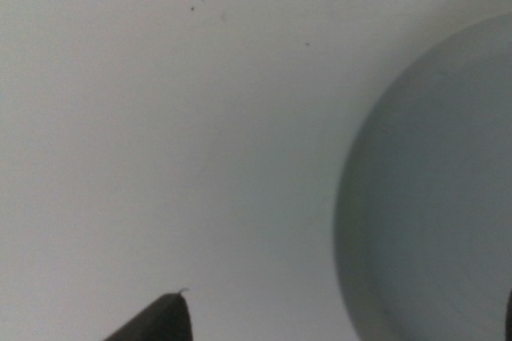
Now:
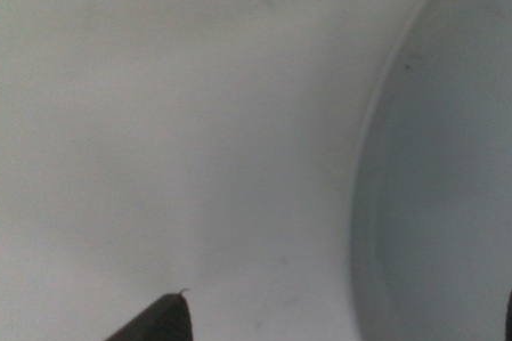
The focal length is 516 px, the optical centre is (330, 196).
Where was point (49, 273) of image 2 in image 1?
out of view
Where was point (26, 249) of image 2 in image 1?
out of view
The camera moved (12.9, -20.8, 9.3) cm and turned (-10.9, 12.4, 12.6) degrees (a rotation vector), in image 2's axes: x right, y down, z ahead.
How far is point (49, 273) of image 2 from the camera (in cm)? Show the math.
Match in image 1: out of view, so can't triangulate
Depth: about 12.3 cm
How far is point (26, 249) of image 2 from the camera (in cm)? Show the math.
Match in image 1: out of view, so can't triangulate
Depth: about 12.1 cm
